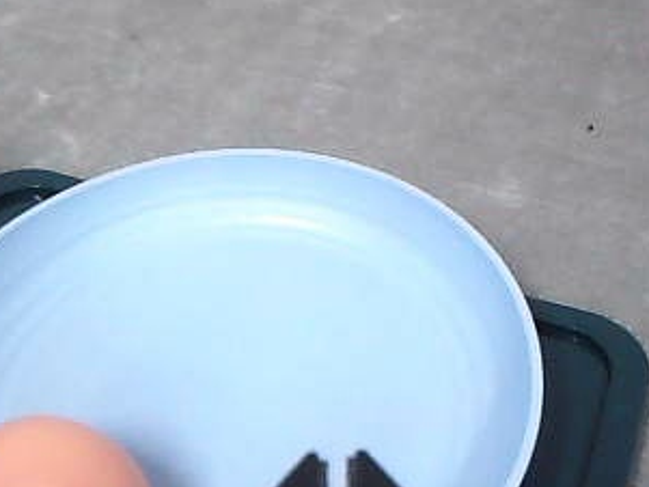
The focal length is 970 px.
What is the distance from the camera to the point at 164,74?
467mm

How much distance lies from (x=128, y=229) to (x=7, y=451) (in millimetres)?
120

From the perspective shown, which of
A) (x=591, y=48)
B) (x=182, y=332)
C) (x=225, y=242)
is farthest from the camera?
(x=591, y=48)

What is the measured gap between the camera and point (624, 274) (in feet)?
1.190

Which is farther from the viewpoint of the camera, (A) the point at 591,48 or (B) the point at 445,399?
(A) the point at 591,48

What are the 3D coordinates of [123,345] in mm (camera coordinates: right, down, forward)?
(-69, 35, 336)

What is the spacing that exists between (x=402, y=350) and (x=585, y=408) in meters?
0.062

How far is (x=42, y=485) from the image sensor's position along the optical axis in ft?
0.823

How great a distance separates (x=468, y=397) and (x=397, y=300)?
48 mm

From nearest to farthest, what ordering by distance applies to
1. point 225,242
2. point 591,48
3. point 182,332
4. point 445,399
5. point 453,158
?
1. point 445,399
2. point 182,332
3. point 225,242
4. point 453,158
5. point 591,48

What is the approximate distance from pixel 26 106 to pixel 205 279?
0.157 meters

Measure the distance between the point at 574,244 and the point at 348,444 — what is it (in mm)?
130

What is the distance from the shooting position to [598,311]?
35.0 centimetres

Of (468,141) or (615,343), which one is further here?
(468,141)

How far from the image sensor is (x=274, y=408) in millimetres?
317

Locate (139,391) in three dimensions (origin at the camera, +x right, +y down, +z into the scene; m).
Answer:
(-0.061, 0.049, 0.323)

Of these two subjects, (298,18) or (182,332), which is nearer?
(182,332)

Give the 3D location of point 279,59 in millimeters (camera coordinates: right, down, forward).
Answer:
(-22, -89, 472)

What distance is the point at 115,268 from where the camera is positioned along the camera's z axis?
1.170 ft

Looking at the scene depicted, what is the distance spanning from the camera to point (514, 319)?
12.06 inches

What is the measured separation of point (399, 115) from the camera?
43.7cm

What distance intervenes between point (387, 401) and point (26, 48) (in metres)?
0.283

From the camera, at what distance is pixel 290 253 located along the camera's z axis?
14.11 inches
